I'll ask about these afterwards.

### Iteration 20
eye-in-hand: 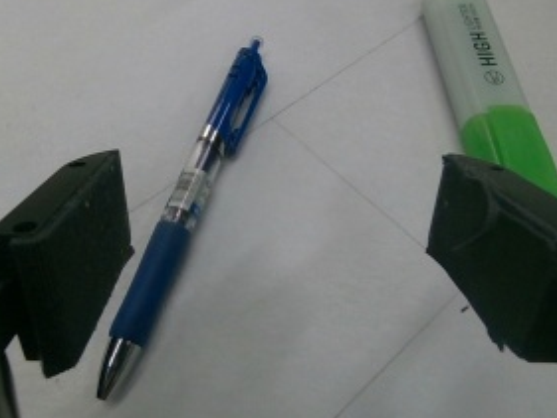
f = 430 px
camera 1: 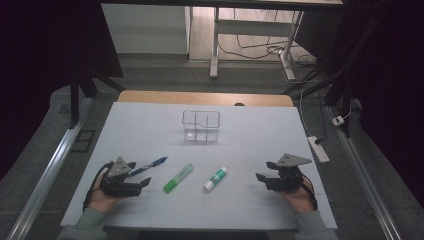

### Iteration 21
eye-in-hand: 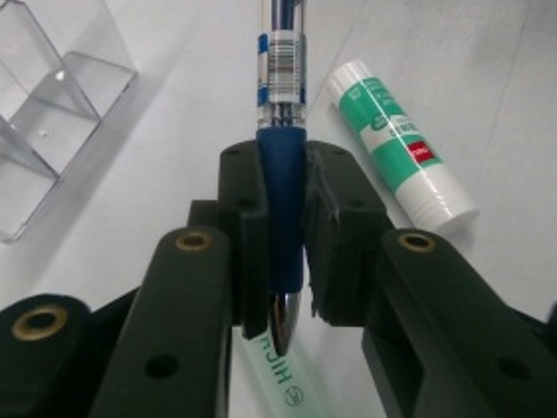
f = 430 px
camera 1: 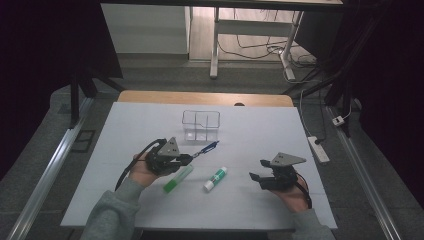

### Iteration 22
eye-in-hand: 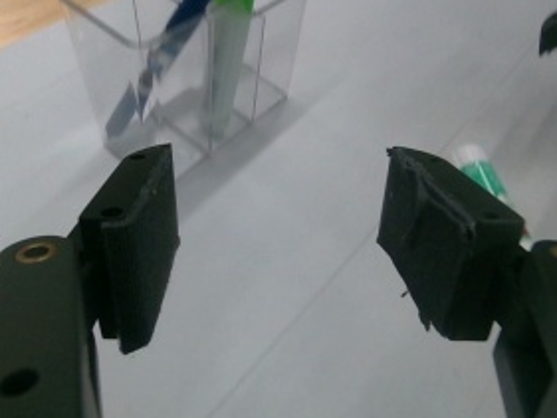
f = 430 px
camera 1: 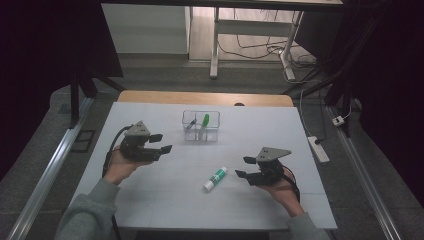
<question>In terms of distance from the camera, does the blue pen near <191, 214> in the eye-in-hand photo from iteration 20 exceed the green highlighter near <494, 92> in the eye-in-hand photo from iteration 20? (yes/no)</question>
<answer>no</answer>
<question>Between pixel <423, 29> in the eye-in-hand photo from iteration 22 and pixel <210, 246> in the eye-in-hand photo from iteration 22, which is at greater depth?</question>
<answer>pixel <423, 29> in the eye-in-hand photo from iteration 22</answer>
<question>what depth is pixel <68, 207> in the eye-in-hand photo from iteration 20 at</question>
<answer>approx. 77 mm</answer>
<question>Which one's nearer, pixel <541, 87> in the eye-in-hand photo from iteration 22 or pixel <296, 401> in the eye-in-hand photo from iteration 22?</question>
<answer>pixel <296, 401> in the eye-in-hand photo from iteration 22</answer>
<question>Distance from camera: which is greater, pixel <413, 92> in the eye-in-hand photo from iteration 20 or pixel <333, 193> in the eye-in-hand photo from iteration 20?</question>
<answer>pixel <413, 92> in the eye-in-hand photo from iteration 20</answer>
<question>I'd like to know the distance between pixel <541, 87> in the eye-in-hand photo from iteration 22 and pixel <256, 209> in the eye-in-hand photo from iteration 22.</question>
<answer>approx. 270 mm</answer>
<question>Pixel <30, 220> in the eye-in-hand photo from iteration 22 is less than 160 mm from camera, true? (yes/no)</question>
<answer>no</answer>
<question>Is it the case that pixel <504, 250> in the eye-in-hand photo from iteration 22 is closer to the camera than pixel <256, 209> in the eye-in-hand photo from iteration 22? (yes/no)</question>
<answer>yes</answer>
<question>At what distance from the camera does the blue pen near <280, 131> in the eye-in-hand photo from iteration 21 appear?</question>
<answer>approx. 92 mm</answer>
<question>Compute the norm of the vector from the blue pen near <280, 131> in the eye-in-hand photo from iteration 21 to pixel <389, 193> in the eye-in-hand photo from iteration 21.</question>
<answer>approx. 130 mm</answer>
